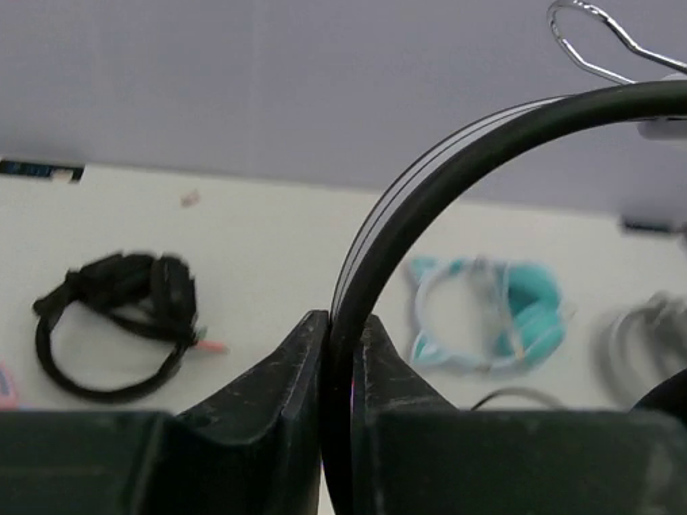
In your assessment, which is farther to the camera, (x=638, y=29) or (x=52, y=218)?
(x=52, y=218)

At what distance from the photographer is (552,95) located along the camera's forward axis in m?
0.72

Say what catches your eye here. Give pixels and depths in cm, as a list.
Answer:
- black headband (442, 166): 11.2 cm

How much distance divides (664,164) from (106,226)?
0.85m

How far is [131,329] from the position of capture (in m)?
0.61

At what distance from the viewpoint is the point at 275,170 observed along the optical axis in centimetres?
81.0

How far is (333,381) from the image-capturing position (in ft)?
0.39

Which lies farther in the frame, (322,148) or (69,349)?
(322,148)

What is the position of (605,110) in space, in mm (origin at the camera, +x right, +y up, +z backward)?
(56, 31, -111)

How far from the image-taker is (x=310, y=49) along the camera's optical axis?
65.9cm

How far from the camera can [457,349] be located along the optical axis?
0.69 meters

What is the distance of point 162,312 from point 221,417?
0.54 metres

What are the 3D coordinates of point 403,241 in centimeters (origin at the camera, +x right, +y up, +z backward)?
(1.3, 0.3, -11.3)

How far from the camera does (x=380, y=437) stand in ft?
0.11

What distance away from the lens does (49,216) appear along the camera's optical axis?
0.71 meters

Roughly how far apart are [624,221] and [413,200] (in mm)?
939

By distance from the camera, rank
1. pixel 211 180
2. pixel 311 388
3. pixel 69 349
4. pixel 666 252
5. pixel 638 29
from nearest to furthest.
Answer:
pixel 311 388 < pixel 69 349 < pixel 638 29 < pixel 211 180 < pixel 666 252

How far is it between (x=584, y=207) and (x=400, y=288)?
0.40 metres
